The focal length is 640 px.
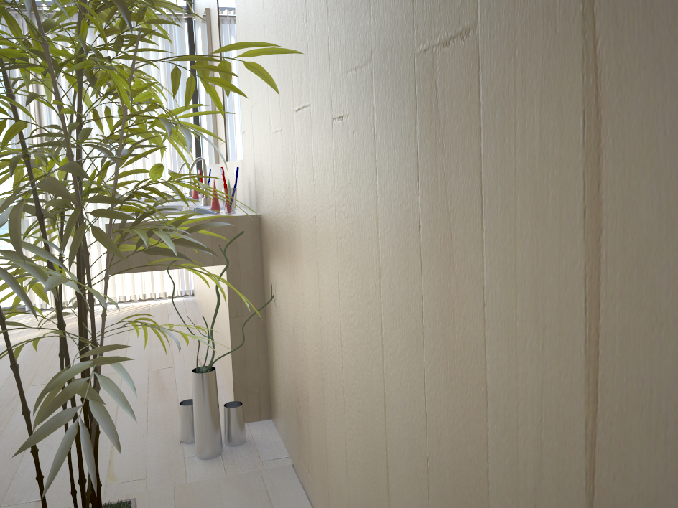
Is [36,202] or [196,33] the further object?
[196,33]

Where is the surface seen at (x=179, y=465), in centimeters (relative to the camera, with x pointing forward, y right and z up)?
(209, -51, -68)

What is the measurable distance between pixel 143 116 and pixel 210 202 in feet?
5.52

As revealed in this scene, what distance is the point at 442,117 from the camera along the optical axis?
2.68 feet

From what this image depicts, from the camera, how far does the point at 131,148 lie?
1125 millimetres

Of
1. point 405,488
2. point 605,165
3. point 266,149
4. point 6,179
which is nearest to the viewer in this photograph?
point 605,165

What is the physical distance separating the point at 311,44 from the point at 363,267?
1.86 feet

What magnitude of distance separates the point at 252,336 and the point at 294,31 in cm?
119

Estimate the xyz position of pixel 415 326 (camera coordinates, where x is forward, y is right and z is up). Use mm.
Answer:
(968, 116, -109)

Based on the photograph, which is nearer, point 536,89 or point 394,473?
point 536,89

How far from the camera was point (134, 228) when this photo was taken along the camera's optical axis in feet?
3.48

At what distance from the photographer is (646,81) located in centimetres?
48

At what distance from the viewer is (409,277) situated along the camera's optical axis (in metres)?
0.97

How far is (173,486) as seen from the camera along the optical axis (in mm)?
1952

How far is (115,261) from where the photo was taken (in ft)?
7.22

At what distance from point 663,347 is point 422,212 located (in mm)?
457

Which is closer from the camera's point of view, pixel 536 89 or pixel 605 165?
pixel 605 165

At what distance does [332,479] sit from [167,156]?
352cm

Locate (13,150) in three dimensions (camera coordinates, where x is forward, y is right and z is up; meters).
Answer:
(1.27, -0.65, 0.21)

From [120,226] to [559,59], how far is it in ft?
2.76

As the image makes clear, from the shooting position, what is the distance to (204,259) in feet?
7.49

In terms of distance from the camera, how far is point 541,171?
0.62m

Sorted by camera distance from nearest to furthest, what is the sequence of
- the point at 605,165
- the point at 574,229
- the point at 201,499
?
the point at 605,165
the point at 574,229
the point at 201,499
